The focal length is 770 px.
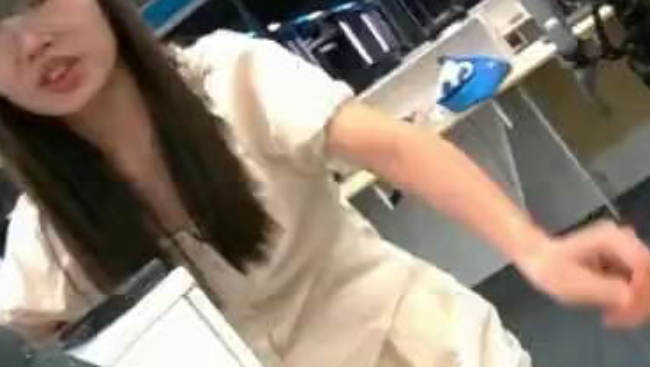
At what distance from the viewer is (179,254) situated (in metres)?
0.91

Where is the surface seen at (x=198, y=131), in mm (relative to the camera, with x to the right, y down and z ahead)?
(-136, -60, 882)

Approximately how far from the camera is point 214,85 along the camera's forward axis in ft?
3.00

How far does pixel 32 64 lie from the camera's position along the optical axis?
32.37 inches

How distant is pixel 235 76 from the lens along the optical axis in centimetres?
91.1

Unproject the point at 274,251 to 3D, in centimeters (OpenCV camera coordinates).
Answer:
(-5.5, 7.8, 93.2)

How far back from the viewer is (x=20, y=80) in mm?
828

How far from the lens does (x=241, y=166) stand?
35.42 inches

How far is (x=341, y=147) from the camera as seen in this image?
910 millimetres

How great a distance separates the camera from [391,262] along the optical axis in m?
1.00

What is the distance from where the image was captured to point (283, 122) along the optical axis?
0.89 meters

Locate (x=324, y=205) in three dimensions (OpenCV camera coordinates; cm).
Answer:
(0.3, 2.6, 96.9)

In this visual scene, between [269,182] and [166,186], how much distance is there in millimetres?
113
